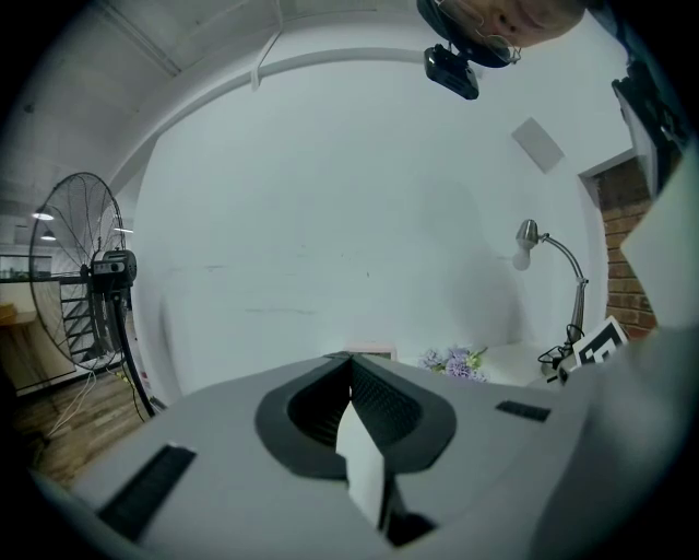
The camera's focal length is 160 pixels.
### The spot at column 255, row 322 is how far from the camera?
50.4 cm

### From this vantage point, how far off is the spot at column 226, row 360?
52.2 cm

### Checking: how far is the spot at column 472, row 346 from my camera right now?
44.7 cm

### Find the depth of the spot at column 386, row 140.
45.5 cm

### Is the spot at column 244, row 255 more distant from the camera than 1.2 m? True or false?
False

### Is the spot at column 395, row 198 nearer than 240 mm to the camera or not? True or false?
False

